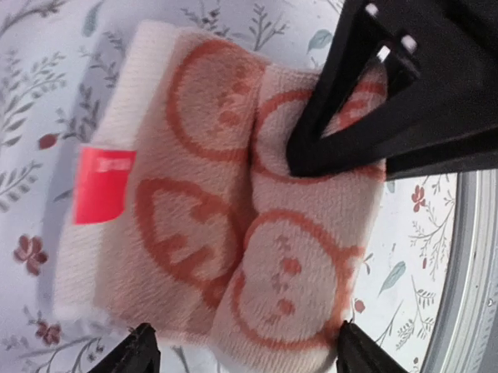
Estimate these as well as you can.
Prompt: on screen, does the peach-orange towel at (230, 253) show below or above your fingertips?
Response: Above.

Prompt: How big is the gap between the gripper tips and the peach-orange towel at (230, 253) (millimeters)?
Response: 34 mm.

